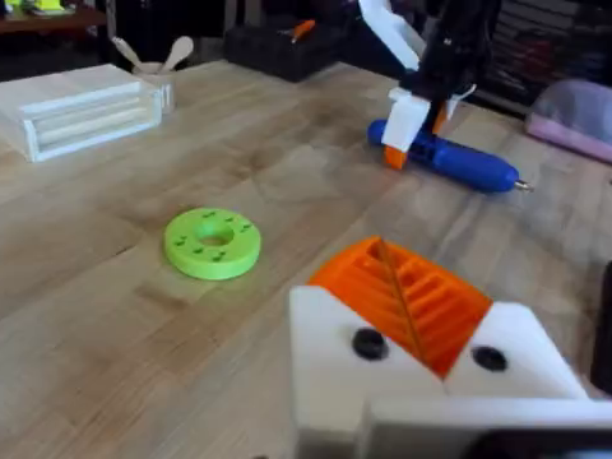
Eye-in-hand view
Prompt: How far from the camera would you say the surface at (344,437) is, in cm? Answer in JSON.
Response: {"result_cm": 8.8}

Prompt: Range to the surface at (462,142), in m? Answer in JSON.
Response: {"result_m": 0.769}

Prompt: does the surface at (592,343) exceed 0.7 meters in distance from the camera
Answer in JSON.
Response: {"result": false}

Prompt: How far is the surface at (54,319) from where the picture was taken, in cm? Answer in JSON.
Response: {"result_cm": 34.3}

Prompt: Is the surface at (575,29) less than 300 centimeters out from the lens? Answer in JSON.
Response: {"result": true}

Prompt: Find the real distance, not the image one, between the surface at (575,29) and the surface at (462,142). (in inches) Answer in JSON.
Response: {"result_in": 46.8}

